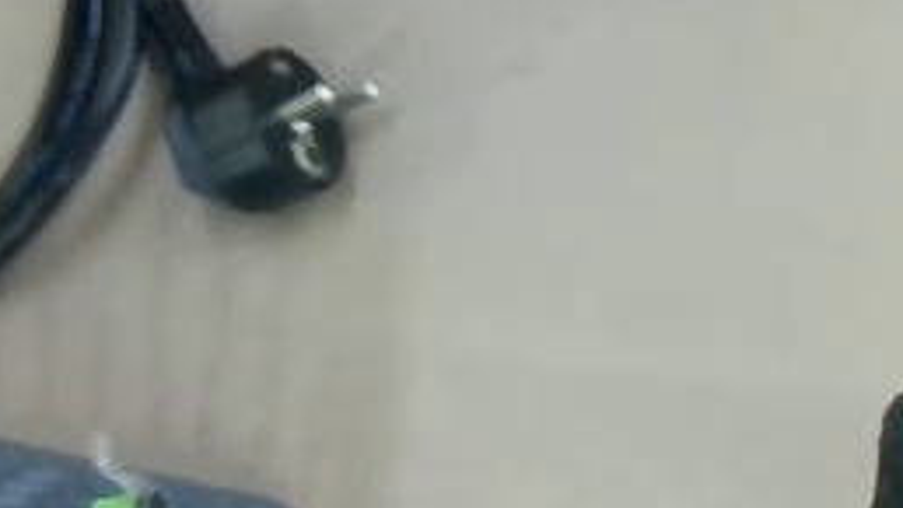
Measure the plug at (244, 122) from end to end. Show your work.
True size ≈ 4.5 cm
Edges: (178, 95), (346, 165)
Size in pixels = sqrt((346 - 178)^2 + (165 - 95)^2) = 182 px
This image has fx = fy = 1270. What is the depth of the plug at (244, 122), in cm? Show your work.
Distance from the camera = focal length * true size / size in pixels = 1270 * 4.5 / 182 = 31.4 cm
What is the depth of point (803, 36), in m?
0.31
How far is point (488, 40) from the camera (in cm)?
31.7
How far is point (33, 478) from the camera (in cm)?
31.6
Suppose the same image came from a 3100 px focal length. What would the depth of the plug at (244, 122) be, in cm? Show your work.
Distance from the camera = focal length * true size / size in pixels = 3100 * 4.5 / 182 = 76.6 cm
